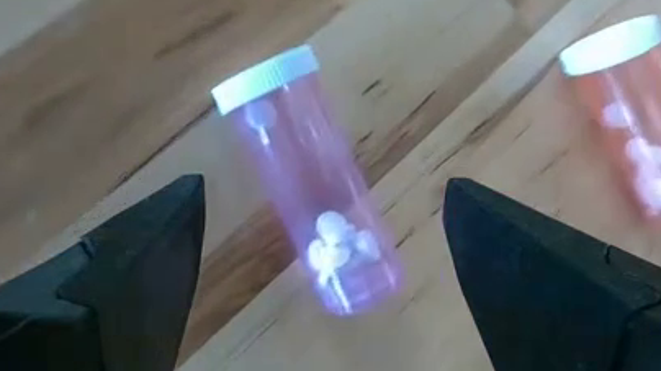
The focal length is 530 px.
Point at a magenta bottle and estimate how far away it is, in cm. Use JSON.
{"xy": [270, 98], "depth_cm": 12.7}
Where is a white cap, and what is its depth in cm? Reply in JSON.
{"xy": [292, 64], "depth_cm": 12.6}
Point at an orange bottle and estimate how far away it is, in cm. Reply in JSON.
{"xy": [627, 87], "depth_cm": 16.5}
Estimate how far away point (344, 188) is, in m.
0.142
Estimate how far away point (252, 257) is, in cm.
14.0
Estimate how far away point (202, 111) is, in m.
0.143
